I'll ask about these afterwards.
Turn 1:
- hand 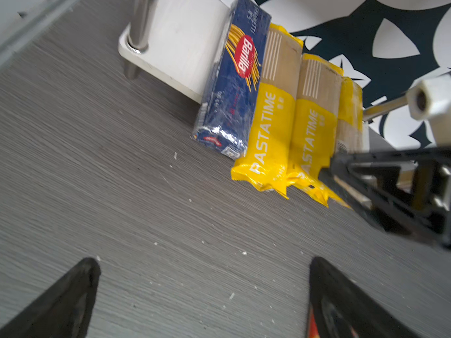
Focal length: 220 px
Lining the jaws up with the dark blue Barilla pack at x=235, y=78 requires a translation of 5.1 centimetres to the right and 3.4 centimetres up.
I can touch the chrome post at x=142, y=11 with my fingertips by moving 6.1 centimetres to the left, 10.6 centimetres up and 21.5 centimetres forward.
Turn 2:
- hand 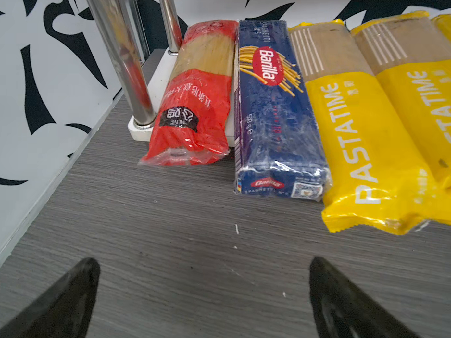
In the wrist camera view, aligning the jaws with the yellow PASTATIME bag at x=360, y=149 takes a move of 12.8 centimetres to the right and 1.0 centimetres up.
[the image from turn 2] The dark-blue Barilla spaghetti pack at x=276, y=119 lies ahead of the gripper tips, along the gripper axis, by 11.3 centimetres.
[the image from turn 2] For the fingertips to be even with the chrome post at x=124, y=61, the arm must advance 15.7 centimetres.
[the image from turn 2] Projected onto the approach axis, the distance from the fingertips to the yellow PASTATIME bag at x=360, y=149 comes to 9.2 centimetres.
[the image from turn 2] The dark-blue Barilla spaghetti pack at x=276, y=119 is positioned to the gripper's right.
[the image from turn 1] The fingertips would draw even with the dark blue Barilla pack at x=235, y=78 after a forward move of 24.0 centimetres.
